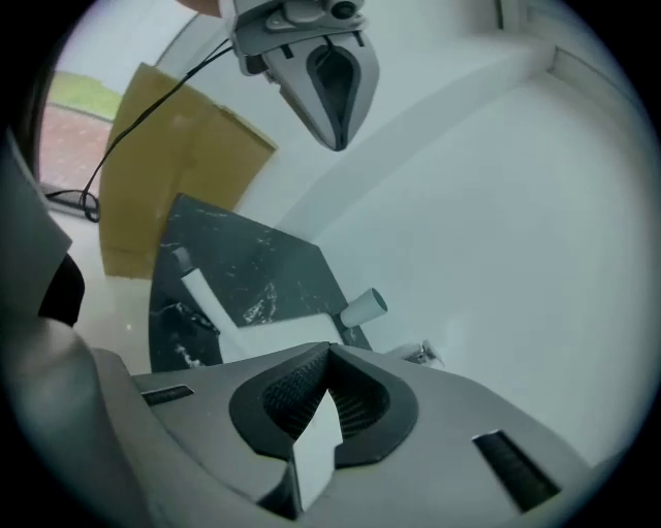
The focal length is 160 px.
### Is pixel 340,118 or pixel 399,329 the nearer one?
pixel 340,118

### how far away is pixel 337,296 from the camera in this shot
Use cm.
~58.5 centimetres

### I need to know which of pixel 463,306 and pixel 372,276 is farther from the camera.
pixel 372,276

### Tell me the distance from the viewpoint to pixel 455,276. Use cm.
~42.8 centimetres

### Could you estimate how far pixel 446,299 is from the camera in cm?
~43.7 centimetres

